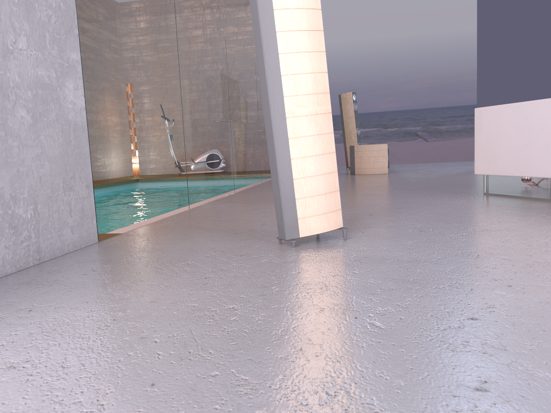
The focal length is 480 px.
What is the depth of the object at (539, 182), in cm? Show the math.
Edges: (526, 183), (548, 180)
Real size ~ 21.1 cm
Size in pixels = sqrt((548 - 526)**2 + (183 - 180)**2) = 22 px
Depth = focal length * real size / size in pixels = 480 * 21.1 / 22 = 460.4 cm
